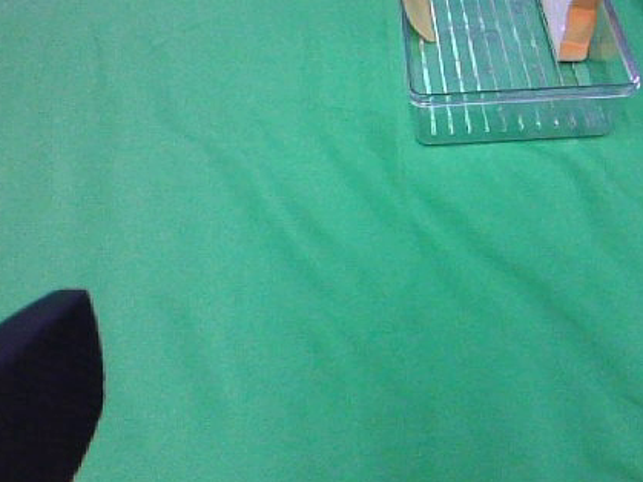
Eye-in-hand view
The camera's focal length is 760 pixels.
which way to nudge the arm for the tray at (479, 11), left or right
right

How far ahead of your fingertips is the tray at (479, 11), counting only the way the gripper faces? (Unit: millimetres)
approx. 433 mm

